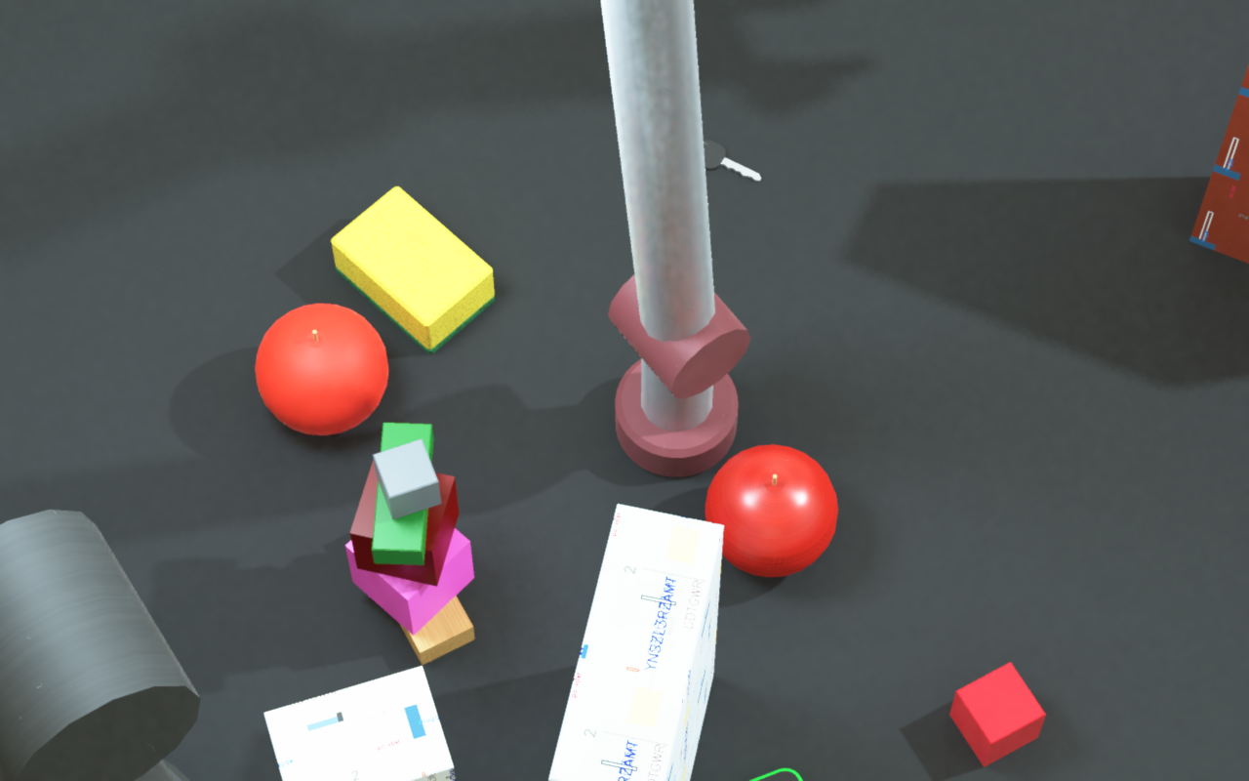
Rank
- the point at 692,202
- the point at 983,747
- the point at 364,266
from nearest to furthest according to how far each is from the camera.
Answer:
the point at 692,202
the point at 983,747
the point at 364,266

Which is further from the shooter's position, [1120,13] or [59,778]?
[1120,13]

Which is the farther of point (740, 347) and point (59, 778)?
point (740, 347)

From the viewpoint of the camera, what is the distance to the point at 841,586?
1771mm

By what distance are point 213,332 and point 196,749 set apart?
0.947 ft

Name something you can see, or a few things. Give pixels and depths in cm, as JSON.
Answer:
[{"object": "key", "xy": [719, 159], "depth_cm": 191.5}, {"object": "sponge", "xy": [413, 269], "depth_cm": 183.2}]

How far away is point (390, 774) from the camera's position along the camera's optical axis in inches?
60.66

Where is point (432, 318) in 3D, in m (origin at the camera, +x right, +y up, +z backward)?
(-0.122, 0.046, -1.816)

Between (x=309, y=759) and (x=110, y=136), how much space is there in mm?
563

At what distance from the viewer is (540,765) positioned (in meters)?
1.72

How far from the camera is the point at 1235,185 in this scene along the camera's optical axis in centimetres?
181.4

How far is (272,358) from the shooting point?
1770 mm

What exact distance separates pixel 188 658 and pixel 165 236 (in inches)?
11.98

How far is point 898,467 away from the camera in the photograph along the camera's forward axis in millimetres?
1810

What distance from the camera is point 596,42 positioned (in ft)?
6.45

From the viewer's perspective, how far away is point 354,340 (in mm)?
1772

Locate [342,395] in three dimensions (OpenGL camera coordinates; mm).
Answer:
(-175, -3, -1765)

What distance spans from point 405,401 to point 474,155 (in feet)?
0.63
